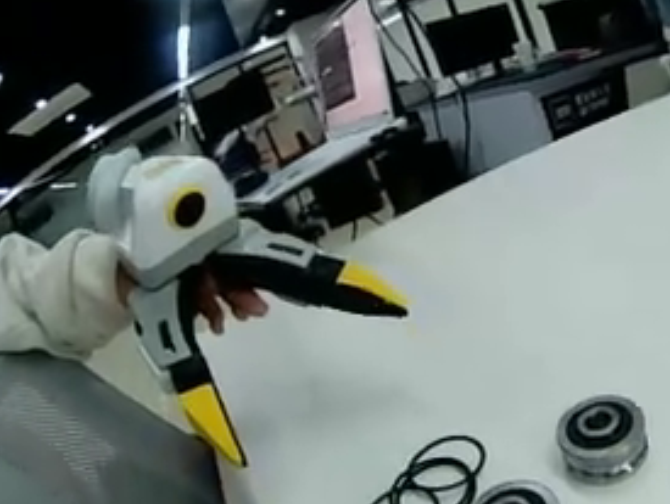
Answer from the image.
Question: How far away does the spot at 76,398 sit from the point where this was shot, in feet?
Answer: 1.1 feet.

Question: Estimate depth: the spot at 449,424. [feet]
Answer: 0.9 feet.

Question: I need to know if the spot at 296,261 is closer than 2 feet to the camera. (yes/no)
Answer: Yes.

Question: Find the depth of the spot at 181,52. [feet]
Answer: 16.2 feet.

